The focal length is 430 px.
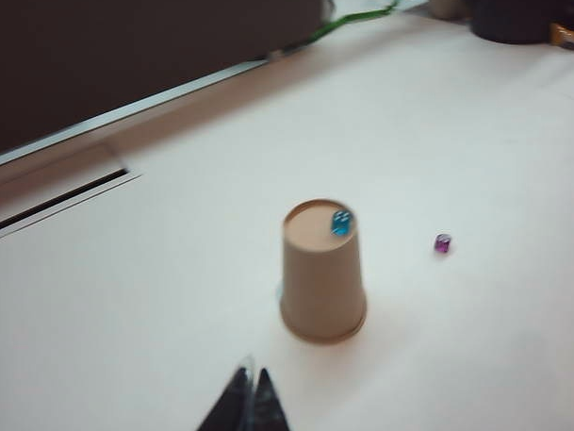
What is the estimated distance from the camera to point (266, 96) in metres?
0.643

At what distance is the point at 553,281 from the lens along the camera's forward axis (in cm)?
35.4

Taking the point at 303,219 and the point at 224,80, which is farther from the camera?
the point at 224,80

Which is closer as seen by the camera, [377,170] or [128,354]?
[128,354]

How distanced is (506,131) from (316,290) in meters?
0.362

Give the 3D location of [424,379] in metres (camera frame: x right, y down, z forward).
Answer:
(0.097, 0.116, 0.304)

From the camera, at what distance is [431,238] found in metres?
0.402

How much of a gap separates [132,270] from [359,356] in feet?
0.739

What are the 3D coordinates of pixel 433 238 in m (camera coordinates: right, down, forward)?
(0.138, 0.021, 0.402)

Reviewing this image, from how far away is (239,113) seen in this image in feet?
2.012

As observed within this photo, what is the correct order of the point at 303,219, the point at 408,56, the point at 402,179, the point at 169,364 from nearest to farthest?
the point at 303,219
the point at 169,364
the point at 402,179
the point at 408,56

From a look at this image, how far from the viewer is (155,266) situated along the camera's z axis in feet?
1.340

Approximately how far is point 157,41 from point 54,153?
20.5 centimetres

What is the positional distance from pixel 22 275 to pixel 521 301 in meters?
0.448

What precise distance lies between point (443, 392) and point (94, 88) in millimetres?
542

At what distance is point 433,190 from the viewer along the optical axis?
45.1cm

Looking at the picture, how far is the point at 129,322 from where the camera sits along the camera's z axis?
364mm

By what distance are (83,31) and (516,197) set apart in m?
0.531

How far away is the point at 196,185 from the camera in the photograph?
497mm

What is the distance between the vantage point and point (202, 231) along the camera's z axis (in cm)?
43.9

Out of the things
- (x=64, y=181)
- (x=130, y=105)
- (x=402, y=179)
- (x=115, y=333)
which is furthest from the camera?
(x=130, y=105)

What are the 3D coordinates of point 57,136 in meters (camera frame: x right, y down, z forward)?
(-0.324, -0.112, 0.611)

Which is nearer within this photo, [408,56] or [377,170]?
[377,170]
